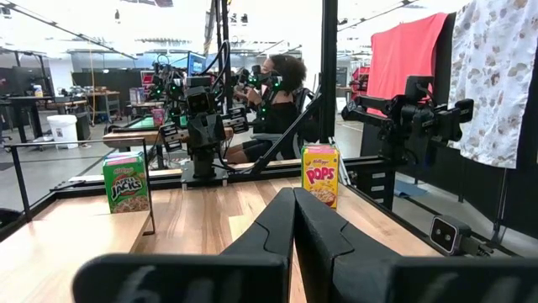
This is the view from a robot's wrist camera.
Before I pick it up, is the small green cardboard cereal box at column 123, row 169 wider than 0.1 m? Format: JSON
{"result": false}
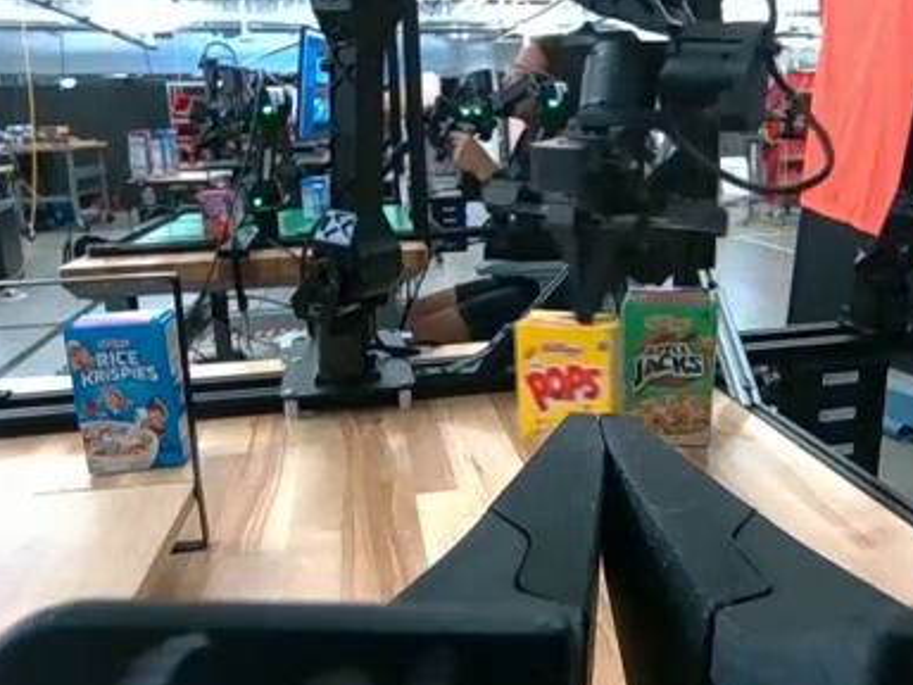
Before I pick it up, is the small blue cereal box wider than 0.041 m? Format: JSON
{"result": true}
